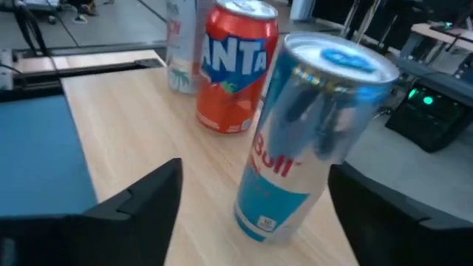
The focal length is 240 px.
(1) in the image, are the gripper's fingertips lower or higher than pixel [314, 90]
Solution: lower
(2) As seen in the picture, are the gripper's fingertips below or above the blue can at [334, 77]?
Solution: below
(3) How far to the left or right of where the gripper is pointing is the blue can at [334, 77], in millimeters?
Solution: right 27 millimeters
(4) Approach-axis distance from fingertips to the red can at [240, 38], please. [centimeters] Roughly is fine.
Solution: 11 centimeters
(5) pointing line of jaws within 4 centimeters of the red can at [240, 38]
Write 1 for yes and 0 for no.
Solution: 0
